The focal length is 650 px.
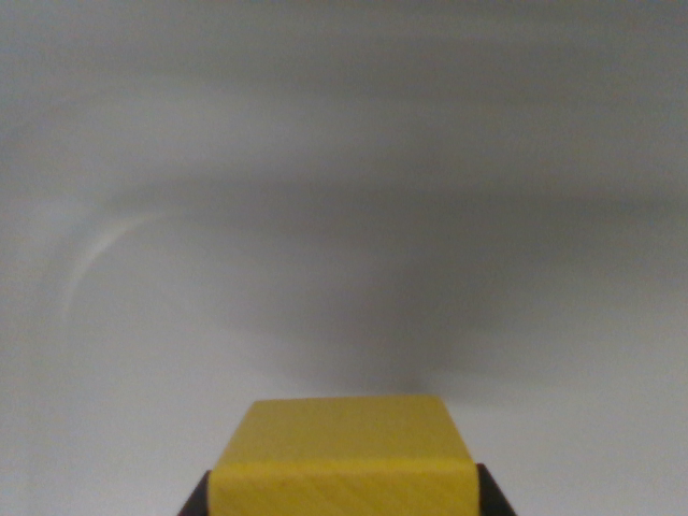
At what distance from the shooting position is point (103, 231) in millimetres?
196

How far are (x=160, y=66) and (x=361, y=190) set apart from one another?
0.068m

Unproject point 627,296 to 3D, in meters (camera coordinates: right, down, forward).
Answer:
(0.082, 0.009, 0.196)

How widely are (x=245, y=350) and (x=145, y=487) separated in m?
0.052

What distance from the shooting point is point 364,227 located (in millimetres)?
195

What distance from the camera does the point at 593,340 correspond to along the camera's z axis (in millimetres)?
197

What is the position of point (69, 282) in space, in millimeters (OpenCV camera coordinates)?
(-83, 5, 197)

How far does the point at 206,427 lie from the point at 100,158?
0.282ft

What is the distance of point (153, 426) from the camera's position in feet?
0.656

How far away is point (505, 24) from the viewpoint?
0.191 m

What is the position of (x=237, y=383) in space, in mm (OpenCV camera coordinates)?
(-34, 36, 199)

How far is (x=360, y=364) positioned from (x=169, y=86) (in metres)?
0.099

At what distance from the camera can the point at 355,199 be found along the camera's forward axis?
19.5cm

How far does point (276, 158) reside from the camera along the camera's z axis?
194mm

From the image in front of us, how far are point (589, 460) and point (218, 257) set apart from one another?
0.417 ft

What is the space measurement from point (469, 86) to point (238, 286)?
0.090 meters

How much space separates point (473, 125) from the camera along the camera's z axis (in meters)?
0.193

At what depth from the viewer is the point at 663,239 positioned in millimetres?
195
